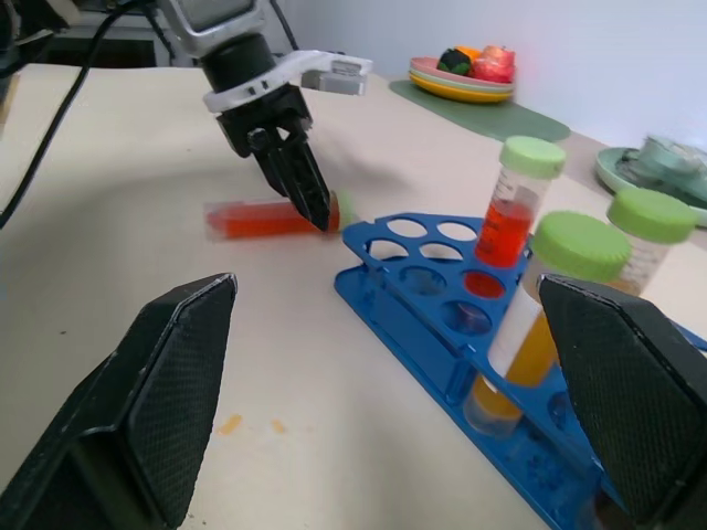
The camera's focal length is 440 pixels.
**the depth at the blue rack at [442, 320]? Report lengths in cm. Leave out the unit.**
22.6

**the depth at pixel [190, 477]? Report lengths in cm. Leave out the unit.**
7.3

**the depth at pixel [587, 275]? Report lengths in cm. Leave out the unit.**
15.1

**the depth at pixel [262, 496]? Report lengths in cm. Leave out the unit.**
18.9

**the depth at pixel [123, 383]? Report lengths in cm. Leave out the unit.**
5.9

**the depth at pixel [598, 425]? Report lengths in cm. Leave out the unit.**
7.7

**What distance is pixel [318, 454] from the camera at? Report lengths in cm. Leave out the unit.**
20.8

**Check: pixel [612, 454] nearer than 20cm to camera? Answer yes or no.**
yes

